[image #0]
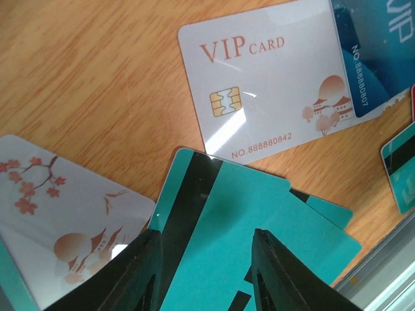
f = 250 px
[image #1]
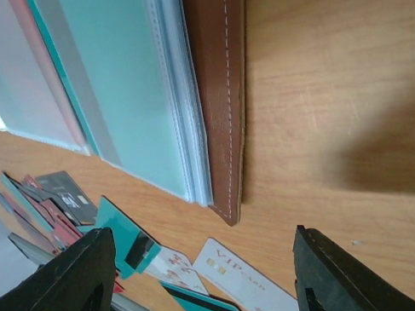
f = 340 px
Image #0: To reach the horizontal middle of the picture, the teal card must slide left.
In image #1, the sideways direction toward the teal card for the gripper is left.
